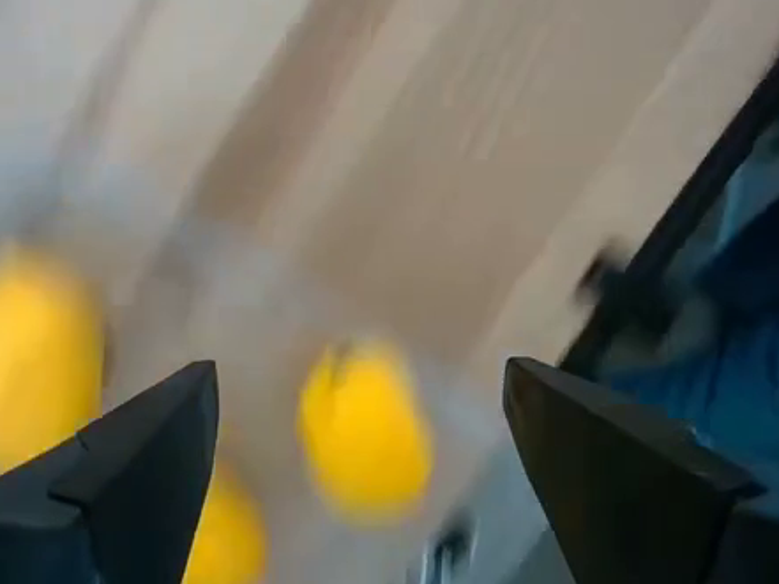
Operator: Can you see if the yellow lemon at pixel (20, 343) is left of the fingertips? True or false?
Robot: true
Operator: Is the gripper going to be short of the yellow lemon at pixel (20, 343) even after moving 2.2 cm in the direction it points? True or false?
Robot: true
